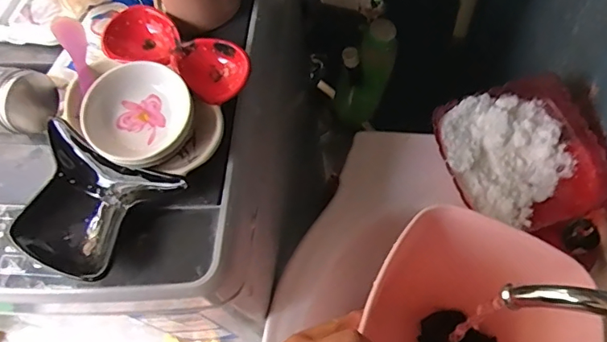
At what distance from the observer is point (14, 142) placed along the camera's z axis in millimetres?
480

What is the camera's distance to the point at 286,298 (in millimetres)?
610

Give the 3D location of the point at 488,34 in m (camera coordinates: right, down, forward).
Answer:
(0.386, -0.286, 0.987)

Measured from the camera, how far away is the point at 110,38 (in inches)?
18.18

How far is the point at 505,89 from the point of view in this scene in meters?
0.657

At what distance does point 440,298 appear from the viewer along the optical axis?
599mm

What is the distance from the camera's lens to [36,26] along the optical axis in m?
0.503

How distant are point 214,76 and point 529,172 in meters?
0.440

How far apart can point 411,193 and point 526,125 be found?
0.180 m

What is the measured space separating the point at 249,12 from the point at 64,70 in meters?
0.187

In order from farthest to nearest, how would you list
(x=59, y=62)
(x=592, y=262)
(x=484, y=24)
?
(x=484, y=24), (x=592, y=262), (x=59, y=62)

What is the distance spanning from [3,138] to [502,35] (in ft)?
2.935

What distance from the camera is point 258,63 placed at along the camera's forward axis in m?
0.531

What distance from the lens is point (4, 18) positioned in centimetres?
49.6

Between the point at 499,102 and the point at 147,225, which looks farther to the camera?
the point at 499,102

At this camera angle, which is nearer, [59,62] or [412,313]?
[59,62]

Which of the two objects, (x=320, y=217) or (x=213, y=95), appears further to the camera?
(x=320, y=217)

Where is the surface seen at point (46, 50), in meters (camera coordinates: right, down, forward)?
(-0.255, -0.122, 0.502)

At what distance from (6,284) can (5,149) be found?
4.94 inches

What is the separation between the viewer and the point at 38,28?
1.648 ft

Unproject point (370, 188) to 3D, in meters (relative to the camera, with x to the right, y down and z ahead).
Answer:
(0.093, 0.022, 0.667)

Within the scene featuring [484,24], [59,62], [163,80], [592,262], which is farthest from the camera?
[484,24]

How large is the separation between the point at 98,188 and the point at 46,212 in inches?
1.85
